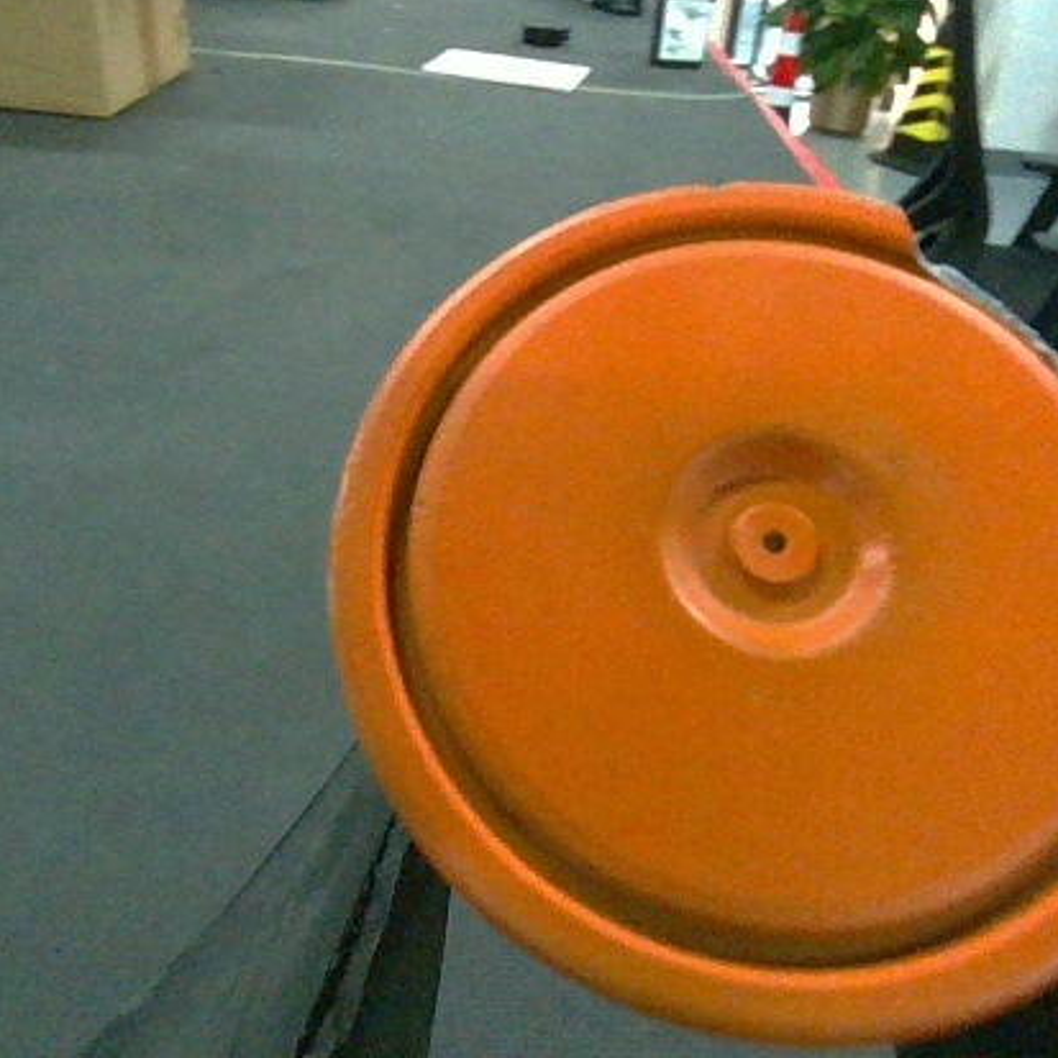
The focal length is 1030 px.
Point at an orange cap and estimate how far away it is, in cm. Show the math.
Position in the image: (787, 667)
Edge pixels: (482, 272), (1036, 987)
Size in the image = sqrt((1036 - 482)^2 + (987 - 272)^2) = 905 px
Actual size: about 5.7 cm
Depth = focal length * actual size / size in the image = 1030 * 5.7 / 905 = 6.5 cm
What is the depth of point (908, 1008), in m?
0.06
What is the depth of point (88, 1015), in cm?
31.1
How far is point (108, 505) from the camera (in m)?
0.53
